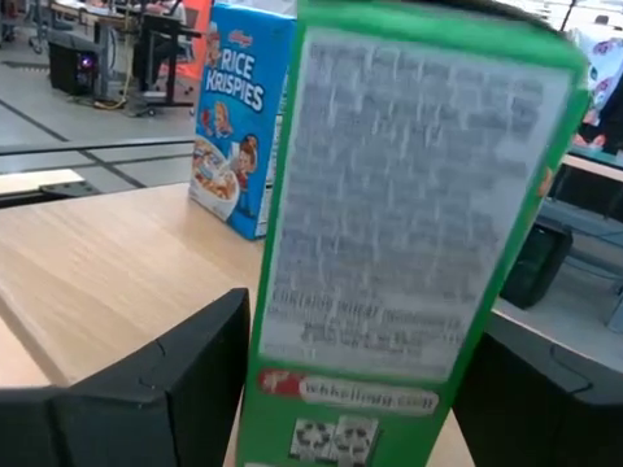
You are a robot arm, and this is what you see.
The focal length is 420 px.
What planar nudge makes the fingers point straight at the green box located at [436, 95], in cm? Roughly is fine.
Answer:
Correction is 1 centimetre right and 5 centimetres up.
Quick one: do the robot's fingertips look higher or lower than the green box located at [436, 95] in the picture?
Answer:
The robot's fingertips are lower in the picture.
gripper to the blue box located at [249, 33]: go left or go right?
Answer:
left
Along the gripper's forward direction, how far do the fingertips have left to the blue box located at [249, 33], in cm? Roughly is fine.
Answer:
15 centimetres or so.
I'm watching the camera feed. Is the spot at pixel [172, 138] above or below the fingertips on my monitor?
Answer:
The spot at pixel [172, 138] appears above the fingertips in the picture.
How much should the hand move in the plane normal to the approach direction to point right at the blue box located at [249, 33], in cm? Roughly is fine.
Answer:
Move the gripper 4 centimetres left and 8 centimetres up.
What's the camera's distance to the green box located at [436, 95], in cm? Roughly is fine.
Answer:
Looks like 6 centimetres.
